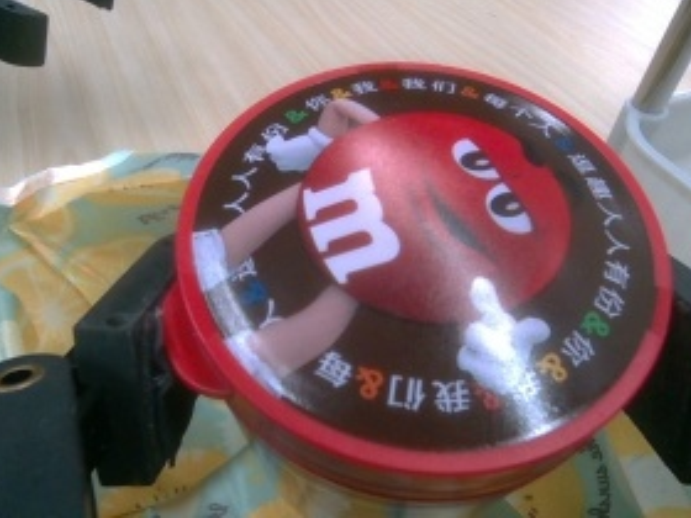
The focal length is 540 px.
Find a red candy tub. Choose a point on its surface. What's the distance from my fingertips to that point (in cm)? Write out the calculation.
Where the fingertips would meet: at (389, 253), depth ≈ 11.2 cm
Red candy tub: at (418, 299), depth ≈ 6.3 cm
Forward = object depth − fingertip depth = 6.3 − 11.2 = -4.9 cm
Right of the fingertips ≈ 0.0 cm
Down from the fingertips ≈ 0.3 cm
Distance = √(forward² + right² + down²) = √((-4.9)² + 0.0² + 0.3²) = 4.9 cm
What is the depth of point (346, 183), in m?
0.072
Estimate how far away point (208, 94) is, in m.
0.330
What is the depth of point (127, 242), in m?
0.212
